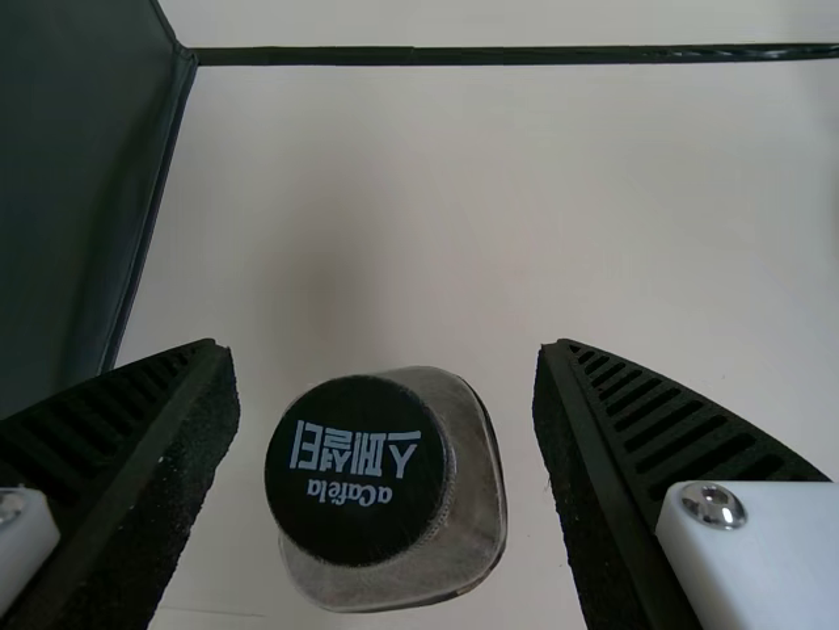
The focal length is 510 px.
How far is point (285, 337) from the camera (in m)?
0.285
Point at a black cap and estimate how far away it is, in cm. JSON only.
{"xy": [357, 452], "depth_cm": 10.2}
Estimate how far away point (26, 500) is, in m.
0.065
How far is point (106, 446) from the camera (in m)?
0.083
